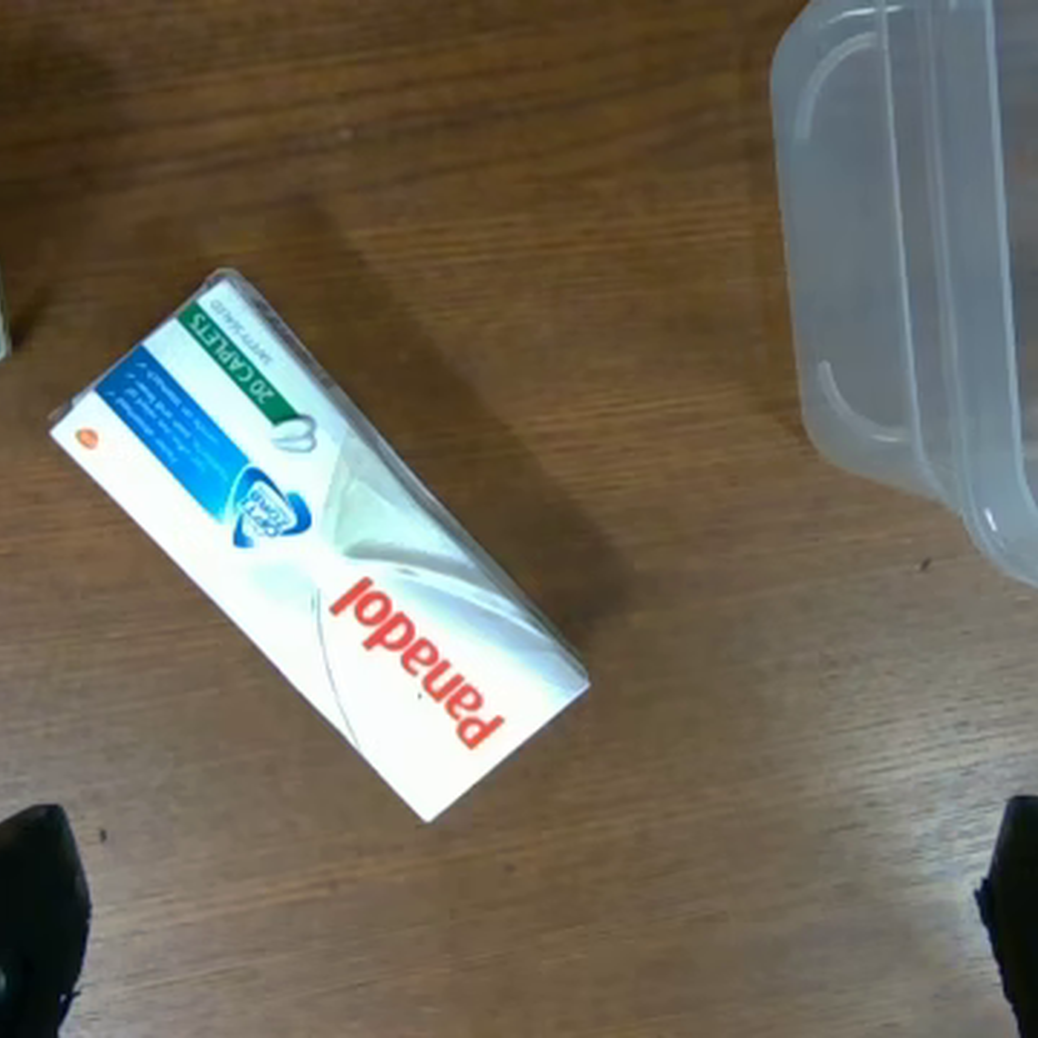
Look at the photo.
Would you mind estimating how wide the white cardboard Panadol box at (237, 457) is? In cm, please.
Probably around 5.0cm.
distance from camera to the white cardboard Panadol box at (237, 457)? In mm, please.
I'd estimate 197mm.
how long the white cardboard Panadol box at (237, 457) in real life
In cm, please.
My estimate is 11.9cm.
